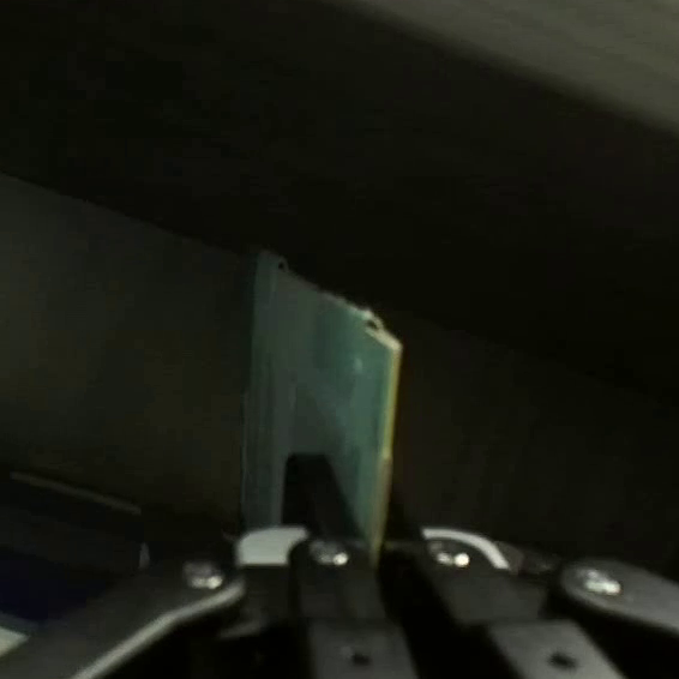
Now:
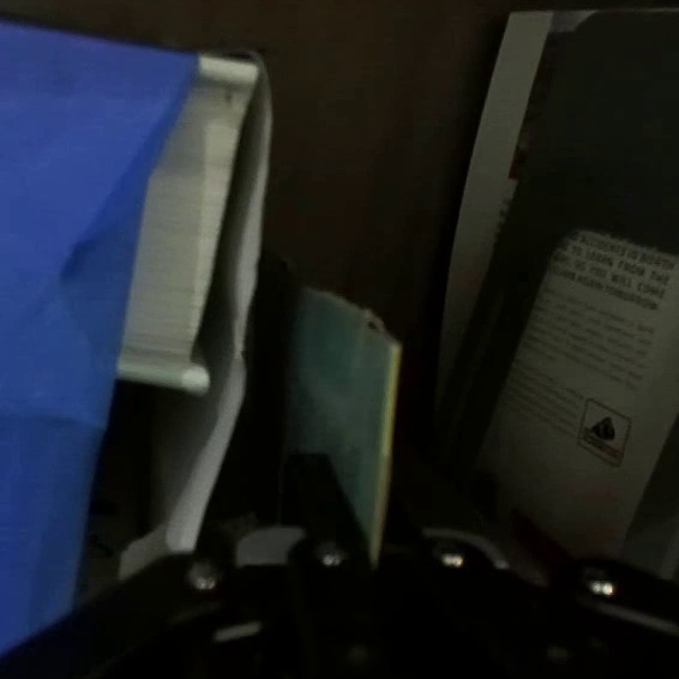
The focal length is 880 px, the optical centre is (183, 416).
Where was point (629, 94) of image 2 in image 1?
hidden
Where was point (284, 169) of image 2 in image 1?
hidden
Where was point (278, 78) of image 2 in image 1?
hidden
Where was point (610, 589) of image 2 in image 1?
on the gripper
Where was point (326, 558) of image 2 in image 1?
on the gripper
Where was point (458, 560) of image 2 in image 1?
on the gripper
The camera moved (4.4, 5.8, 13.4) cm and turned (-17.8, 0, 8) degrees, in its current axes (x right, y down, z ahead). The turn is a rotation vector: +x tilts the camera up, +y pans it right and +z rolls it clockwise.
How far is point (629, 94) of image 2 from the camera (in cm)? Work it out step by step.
In image 1: hidden, so can't triangulate
Depth by eye ≈ 31.3 cm
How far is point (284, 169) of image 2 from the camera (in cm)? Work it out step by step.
In image 1: hidden, so can't triangulate
Depth by eye ≈ 40.5 cm
